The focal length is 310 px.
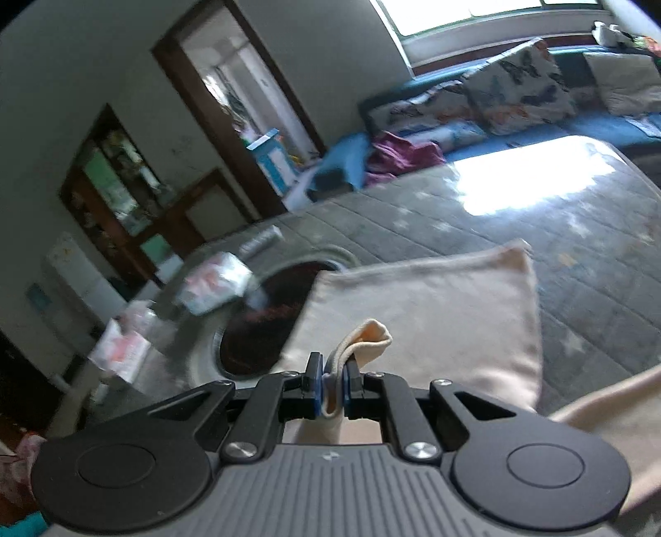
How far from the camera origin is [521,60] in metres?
1.101

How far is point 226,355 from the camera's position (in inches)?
17.56

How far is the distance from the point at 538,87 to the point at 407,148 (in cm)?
90.5

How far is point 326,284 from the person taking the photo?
43.6 centimetres

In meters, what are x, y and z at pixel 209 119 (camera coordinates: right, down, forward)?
(-0.999, -1.371, 2.127)

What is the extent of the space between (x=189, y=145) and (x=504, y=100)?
96.02 inches

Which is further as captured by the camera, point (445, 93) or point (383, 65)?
point (383, 65)

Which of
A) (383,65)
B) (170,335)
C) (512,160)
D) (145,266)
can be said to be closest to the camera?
(512,160)

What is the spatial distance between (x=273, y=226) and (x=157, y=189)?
2388 mm

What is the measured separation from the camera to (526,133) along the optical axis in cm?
119.9

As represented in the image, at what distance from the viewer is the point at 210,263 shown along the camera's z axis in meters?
0.574

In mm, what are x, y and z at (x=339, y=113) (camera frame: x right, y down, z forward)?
(57, -1178, 1872)

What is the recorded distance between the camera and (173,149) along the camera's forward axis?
2333 mm

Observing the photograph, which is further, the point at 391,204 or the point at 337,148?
the point at 337,148

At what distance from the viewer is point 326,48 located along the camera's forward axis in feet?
5.146

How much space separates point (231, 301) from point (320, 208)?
28.9 cm

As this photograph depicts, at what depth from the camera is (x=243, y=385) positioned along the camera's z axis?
37.8 centimetres
